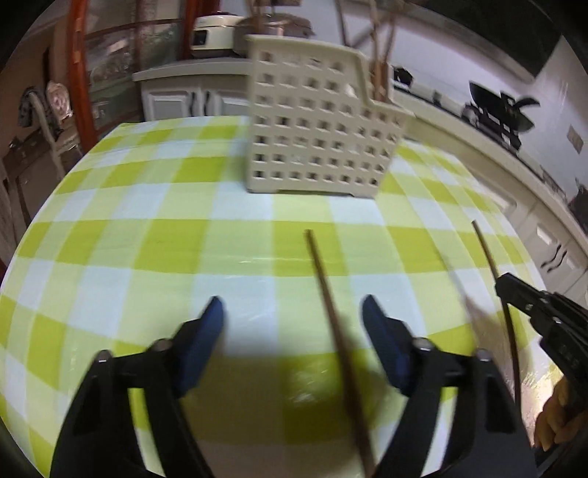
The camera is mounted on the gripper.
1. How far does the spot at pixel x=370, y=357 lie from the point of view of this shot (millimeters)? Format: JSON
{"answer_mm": 129}
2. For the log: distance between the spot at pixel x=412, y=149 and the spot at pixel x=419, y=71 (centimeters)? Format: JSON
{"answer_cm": 72.8}
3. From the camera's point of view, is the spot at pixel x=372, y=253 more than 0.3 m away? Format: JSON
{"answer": false}
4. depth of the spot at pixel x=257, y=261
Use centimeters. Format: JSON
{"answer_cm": 16.9}
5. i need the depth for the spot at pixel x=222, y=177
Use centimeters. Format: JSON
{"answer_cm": 23.3}
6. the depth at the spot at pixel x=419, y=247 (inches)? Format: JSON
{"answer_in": 8.0}
